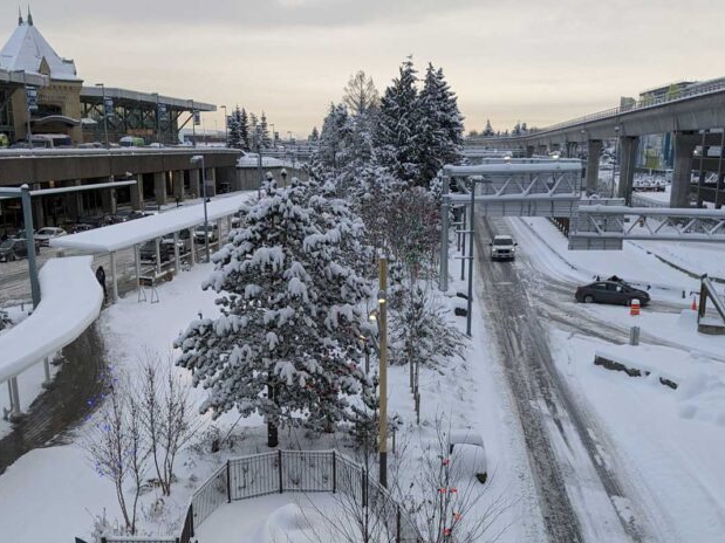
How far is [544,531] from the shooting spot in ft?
43.4

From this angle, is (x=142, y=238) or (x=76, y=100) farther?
(x=76, y=100)

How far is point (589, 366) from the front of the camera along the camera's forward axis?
2359 cm

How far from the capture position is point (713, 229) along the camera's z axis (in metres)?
34.3

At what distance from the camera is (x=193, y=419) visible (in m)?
16.8

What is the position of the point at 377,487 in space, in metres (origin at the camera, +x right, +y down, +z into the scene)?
(0.31, 4.43, 12.64)

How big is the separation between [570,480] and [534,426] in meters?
3.12

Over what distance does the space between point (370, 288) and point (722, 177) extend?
206 ft

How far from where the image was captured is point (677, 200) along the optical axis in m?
58.4

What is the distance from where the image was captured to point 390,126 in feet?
187

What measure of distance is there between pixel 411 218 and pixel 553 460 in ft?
73.6

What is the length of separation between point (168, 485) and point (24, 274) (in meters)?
28.1

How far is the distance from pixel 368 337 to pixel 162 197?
6471 cm

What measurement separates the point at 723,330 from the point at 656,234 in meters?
8.92

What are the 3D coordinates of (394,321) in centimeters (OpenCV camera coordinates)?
(132, 208, 2576)

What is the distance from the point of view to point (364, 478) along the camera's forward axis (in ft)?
35.6

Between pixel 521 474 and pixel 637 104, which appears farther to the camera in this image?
pixel 637 104

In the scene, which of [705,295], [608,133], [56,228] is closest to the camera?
[705,295]

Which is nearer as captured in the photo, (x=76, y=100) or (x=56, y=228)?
(x=56, y=228)

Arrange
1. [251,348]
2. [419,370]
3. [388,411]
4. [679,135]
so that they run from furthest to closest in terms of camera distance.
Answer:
[679,135] > [419,370] > [388,411] > [251,348]

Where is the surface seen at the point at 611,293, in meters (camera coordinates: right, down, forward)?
(13.30, 1.15, 33.02)

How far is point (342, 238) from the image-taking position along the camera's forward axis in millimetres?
14606

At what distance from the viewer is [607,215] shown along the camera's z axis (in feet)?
114
